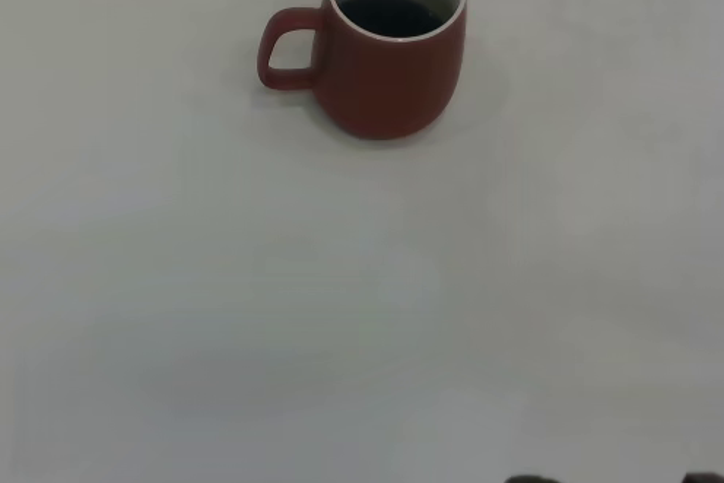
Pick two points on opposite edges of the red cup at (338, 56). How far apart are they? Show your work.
Real size ≈ 12.1 cm
Endpoints: (259, 56), (461, 56)
Size in pixels = 461 - 259 = 202 px
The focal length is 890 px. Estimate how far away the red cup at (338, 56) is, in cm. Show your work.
Depth = focal length * real size / size in pixels = 890 * 12.1 / 202 = 53.3 cm
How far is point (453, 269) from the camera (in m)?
0.518
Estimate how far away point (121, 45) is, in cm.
59.3
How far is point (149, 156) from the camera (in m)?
0.555
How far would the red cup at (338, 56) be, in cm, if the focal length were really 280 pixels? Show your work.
Depth = focal length * real size / size in pixels = 280 * 12.1 / 202 = 16.8 cm
